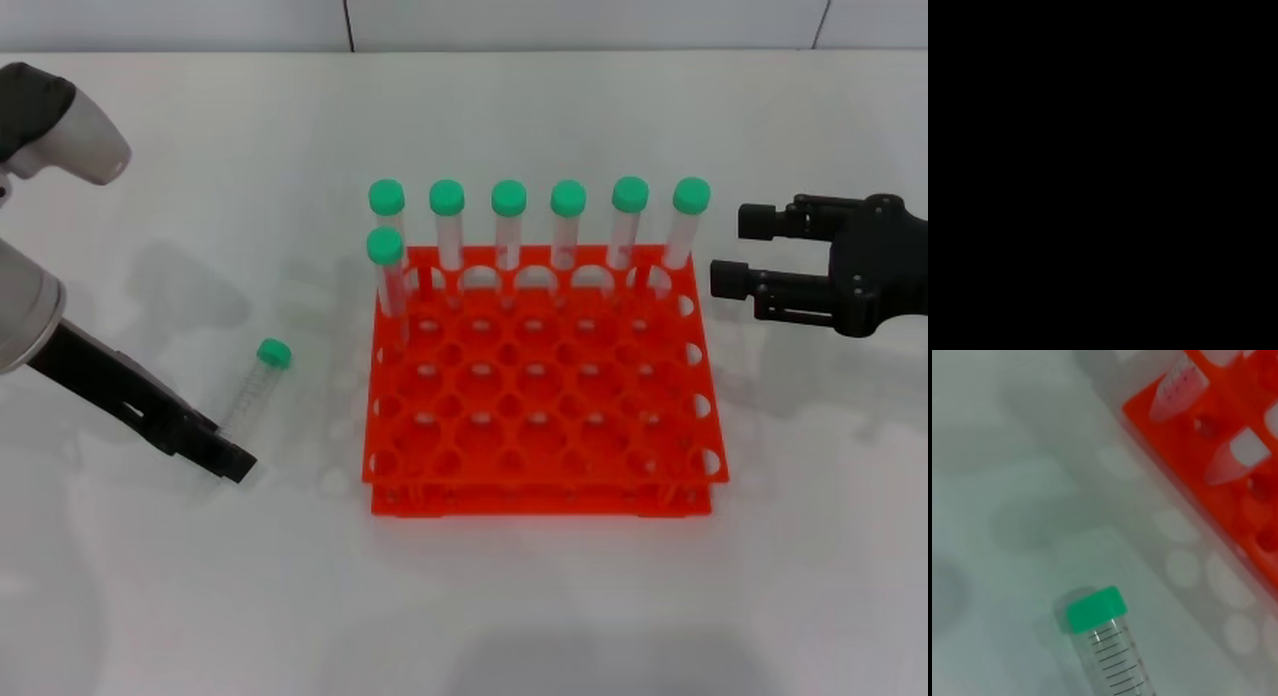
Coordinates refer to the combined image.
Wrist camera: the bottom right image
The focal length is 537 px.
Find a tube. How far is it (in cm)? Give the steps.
Position in the image: (1117, 688)
Endpoints: (1092, 687), (1144, 669)
Size in pixels = √((1144 - 1092)² + (687 - 669)²) = 55 px
True size ≈ 2.1 cm
Depth = focal length × true size / size in pixels = 537 × 2.1 / 55 = 20.5 cm
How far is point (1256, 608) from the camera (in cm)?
23.0
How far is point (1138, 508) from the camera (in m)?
0.22
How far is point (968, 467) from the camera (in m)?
0.20
